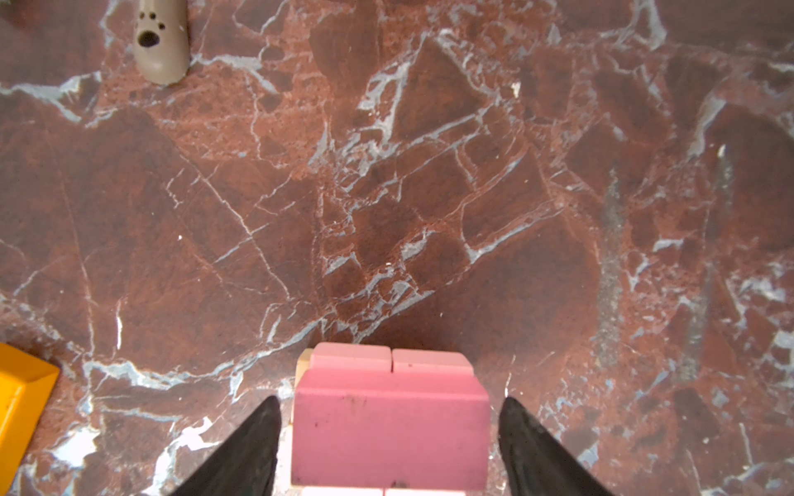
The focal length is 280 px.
The dark pink block at (391, 429), left or right of the fingertips, and how much? In metres, please. Number only. Use signs: + is right.
0.002
